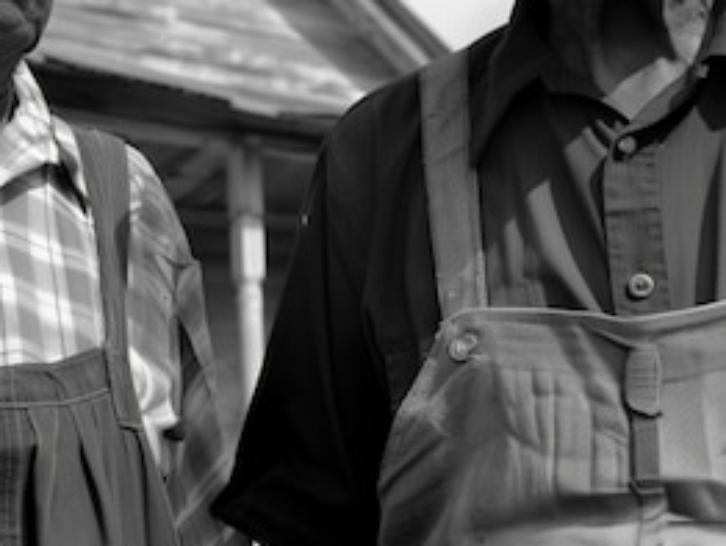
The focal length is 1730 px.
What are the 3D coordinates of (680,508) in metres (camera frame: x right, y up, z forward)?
(0.32, -0.24, 1.78)

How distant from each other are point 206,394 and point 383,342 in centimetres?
65

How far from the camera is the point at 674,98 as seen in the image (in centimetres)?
199

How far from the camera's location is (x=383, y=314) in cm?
207

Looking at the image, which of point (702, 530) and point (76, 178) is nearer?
point (702, 530)

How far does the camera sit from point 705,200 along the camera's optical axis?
1.93 meters

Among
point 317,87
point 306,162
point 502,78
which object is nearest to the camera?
point 502,78

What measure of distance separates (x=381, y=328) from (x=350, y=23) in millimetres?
11811

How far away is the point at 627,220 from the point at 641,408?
0.77 ft

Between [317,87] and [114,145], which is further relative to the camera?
[317,87]

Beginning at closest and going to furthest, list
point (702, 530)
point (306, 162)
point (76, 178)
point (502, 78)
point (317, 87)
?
1. point (702, 530)
2. point (502, 78)
3. point (76, 178)
4. point (306, 162)
5. point (317, 87)

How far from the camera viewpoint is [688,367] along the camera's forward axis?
1810 millimetres

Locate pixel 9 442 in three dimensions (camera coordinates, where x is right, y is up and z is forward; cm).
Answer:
(-45, -22, 221)

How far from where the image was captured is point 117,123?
33.6 feet

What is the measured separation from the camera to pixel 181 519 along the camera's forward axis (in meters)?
2.61

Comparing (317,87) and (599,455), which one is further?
(317,87)

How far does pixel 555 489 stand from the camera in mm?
1813

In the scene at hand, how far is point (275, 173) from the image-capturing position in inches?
471

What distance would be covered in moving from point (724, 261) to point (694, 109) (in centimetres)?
22

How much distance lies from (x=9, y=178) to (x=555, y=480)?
1.01 metres

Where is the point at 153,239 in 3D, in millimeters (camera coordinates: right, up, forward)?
(-316, 50, 2600)

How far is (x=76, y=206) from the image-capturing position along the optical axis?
253cm

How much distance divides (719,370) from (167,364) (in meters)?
0.97
